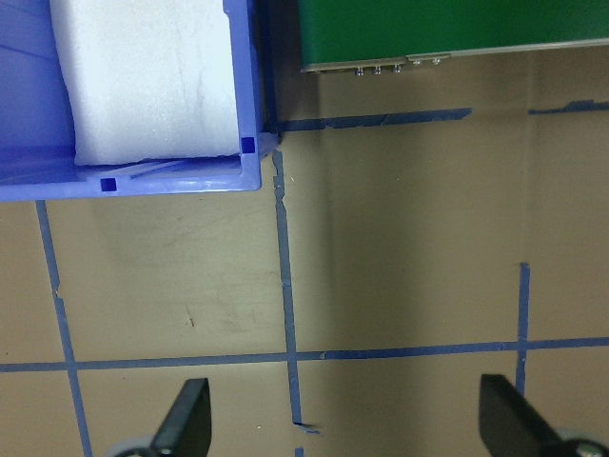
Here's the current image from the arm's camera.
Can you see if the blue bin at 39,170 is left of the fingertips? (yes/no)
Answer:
Yes
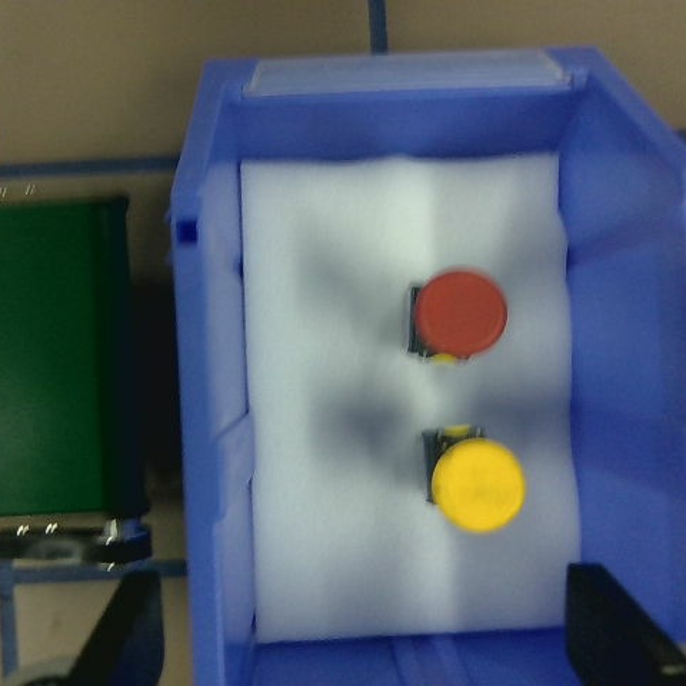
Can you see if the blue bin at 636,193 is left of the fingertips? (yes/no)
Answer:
No
